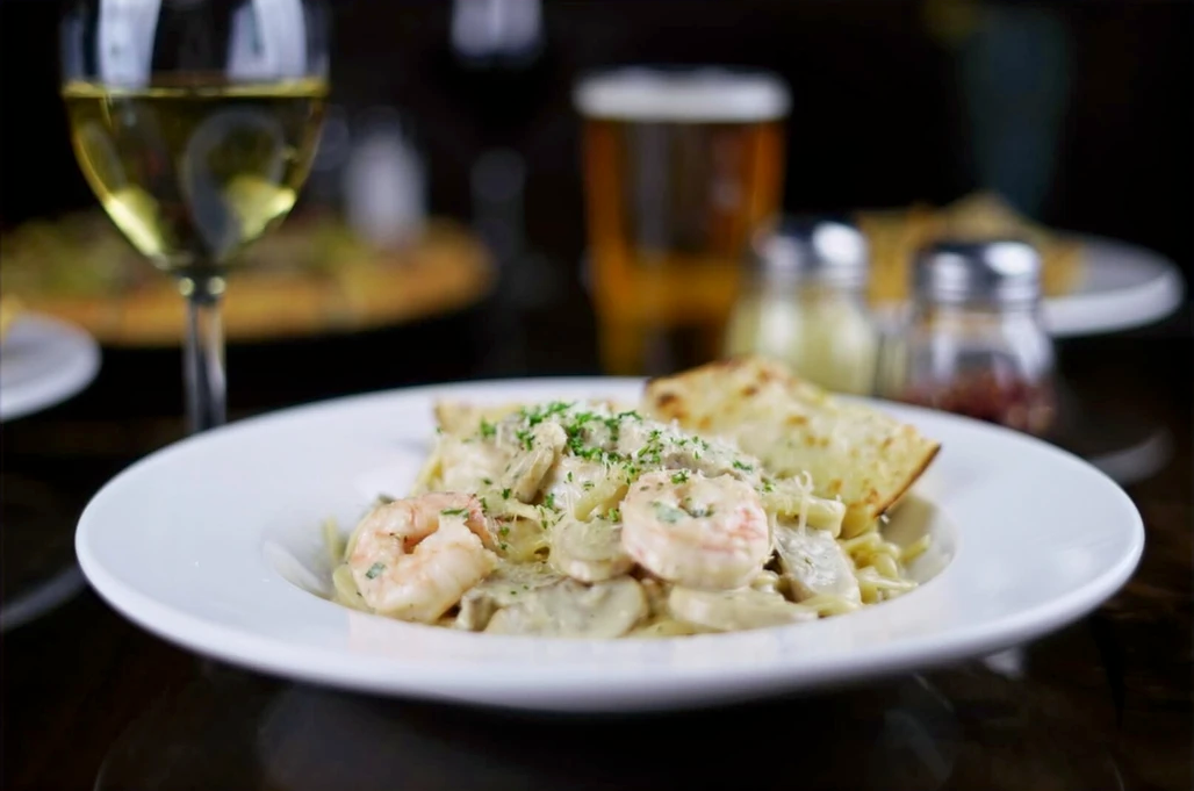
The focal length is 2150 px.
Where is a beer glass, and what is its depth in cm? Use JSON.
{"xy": [674, 203], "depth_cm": 99.9}
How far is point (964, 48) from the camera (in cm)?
147.7
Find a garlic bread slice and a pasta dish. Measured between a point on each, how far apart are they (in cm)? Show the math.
Garlic bread slice: pixel (799, 430), depth ≈ 64.2 cm
Pasta dish: pixel (644, 511), depth ≈ 54.1 cm
Gap in the image plane ≈ 5.2 cm
Depth gap = 64.2 - 54.1 = 10.1 cm
Straight-line distance = sqrt(gap in the image plane^2 + depth gap^2) = sqrt(5.2^2 + 10.1^2) = 11.4 cm
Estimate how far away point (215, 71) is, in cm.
67.2
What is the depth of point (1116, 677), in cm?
58.9
